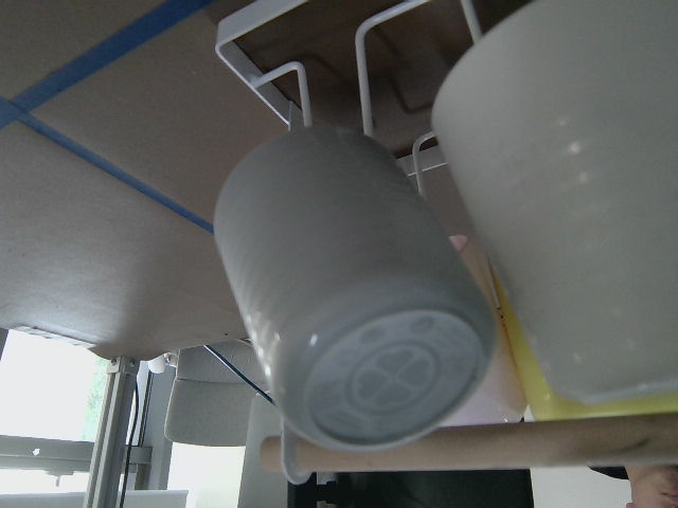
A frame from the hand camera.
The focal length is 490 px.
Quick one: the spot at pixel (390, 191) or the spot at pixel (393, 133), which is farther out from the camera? the spot at pixel (393, 133)
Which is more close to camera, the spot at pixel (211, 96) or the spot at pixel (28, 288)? the spot at pixel (211, 96)
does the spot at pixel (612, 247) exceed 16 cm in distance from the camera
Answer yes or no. no
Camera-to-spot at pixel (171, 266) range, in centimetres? 44 cm
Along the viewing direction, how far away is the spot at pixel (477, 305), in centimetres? 11 cm
